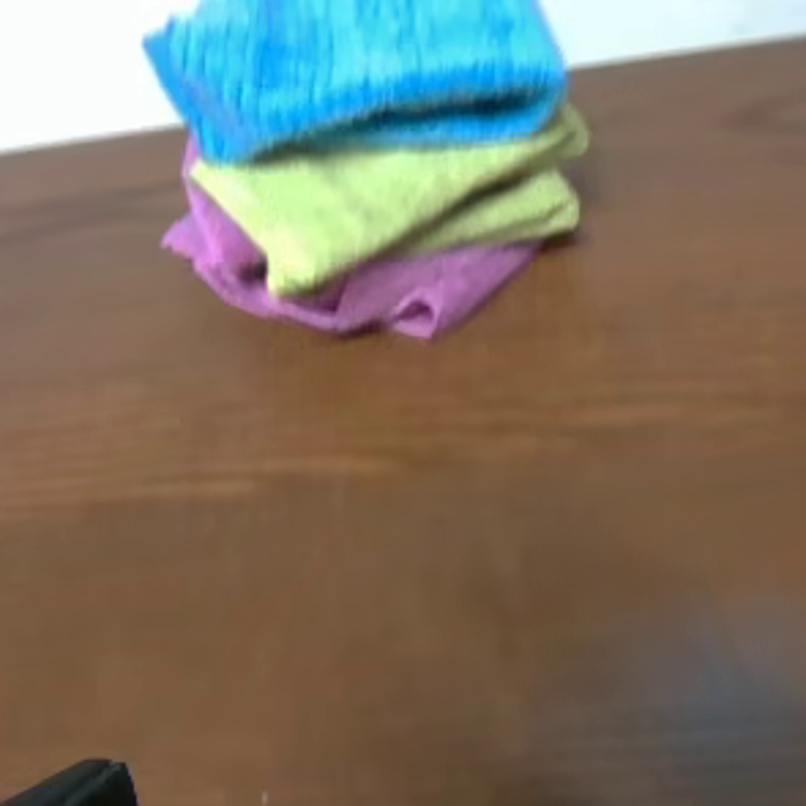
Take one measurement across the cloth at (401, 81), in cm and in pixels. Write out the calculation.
Real span ~ 16.3 cm
Endpoints: (162, 81), (564, 81)
Span in pixels = 564 - 162 = 402 px
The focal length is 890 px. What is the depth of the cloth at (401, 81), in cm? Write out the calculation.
Distance = focal length * real span / span in pixels = 890 * 16.3 / 402 = 36.1 cm
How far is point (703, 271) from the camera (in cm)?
43.0
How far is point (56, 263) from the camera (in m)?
0.497
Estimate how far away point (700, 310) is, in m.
0.410
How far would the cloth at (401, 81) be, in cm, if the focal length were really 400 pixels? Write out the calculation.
Distance = focal length * real span / span in pixels = 400 * 16.3 / 402 = 16.2 cm
